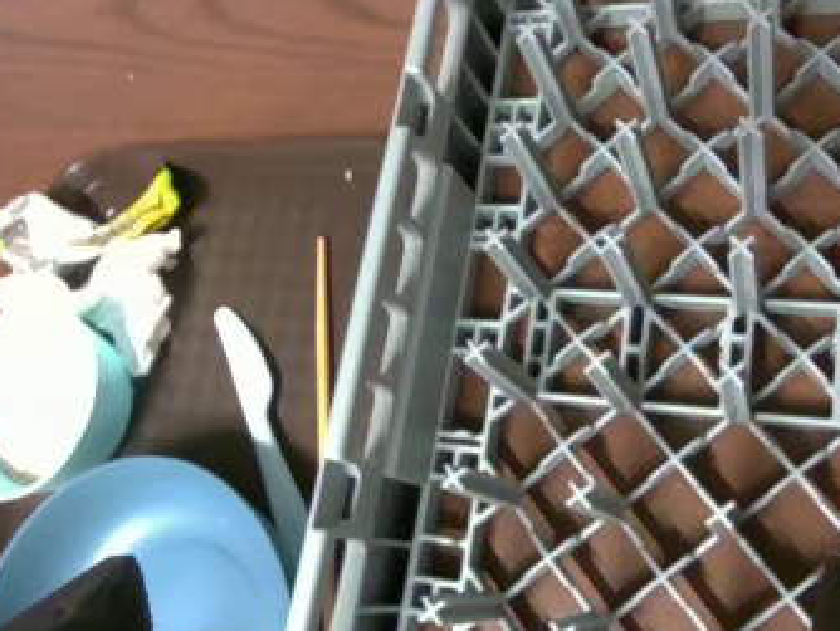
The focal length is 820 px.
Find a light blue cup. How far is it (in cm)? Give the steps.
Location: (38, 375)
Endpoints: (35, 312), (35, 491)
Span in pixels = 491 - 312 = 179 px
Real span ≈ 10.9 cm
Distance = focal length * real span / span in pixels = 820 * 10.9 / 179 = 49.9 cm
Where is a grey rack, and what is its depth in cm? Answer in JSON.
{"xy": [833, 240], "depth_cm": 39.2}
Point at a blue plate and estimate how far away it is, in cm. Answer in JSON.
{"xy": [147, 506], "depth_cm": 45.6}
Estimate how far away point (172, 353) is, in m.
0.512
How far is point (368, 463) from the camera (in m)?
0.373
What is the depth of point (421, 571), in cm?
41.0
